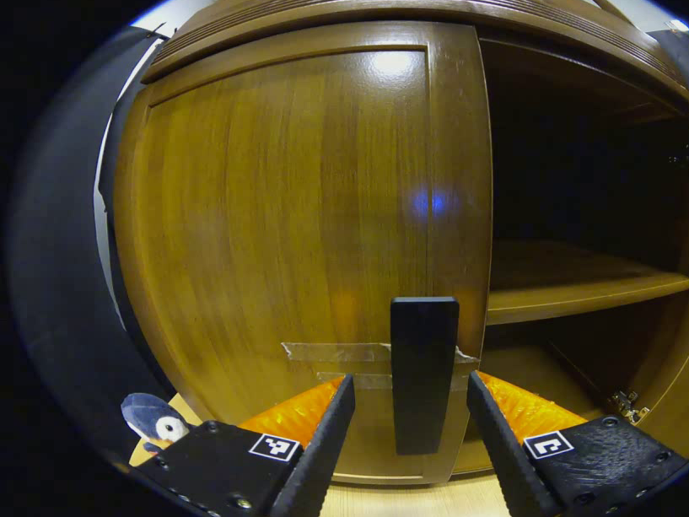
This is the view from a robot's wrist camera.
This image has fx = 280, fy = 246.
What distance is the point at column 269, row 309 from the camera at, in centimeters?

Roughly 16 cm.

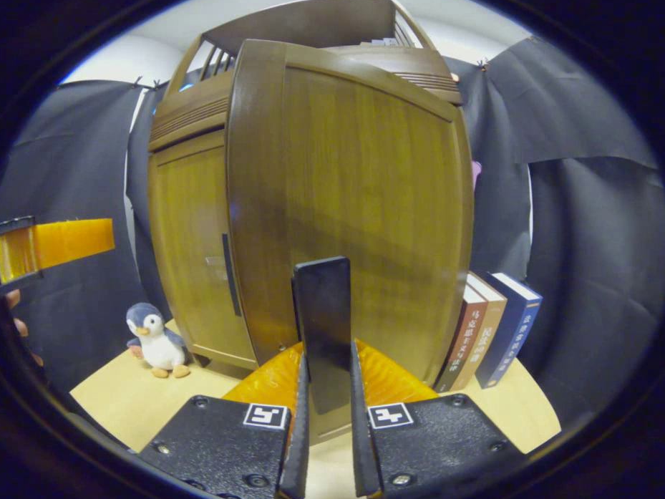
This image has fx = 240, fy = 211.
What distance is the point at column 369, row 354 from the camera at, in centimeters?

Roughly 12 cm.

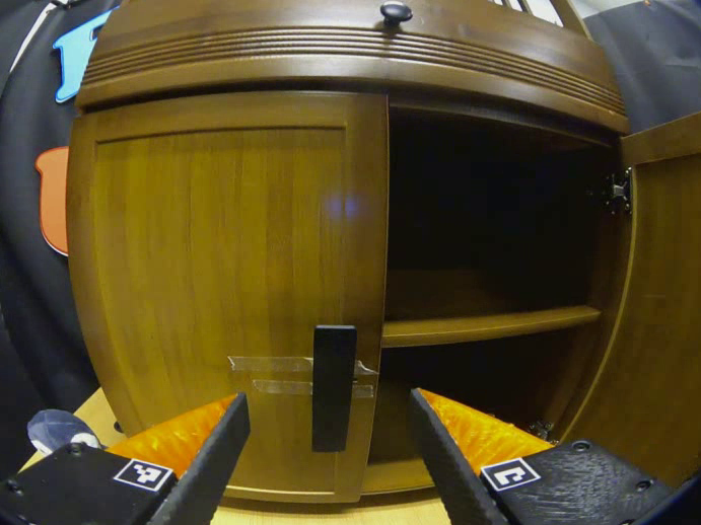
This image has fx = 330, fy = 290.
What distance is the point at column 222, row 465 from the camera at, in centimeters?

Roughly 10 cm.

